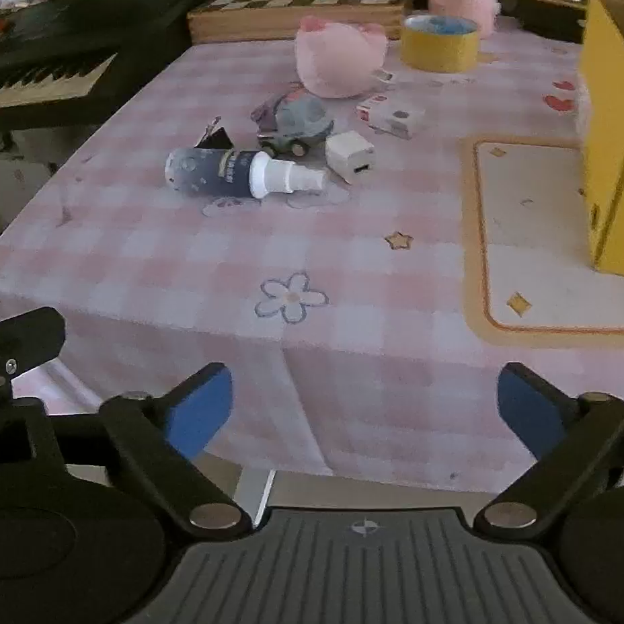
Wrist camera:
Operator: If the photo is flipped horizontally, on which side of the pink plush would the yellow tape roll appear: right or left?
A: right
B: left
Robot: B
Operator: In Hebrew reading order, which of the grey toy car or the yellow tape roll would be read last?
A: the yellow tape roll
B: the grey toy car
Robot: B
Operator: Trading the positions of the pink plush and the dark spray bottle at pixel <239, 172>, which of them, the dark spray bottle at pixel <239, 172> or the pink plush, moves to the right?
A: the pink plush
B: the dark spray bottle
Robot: B
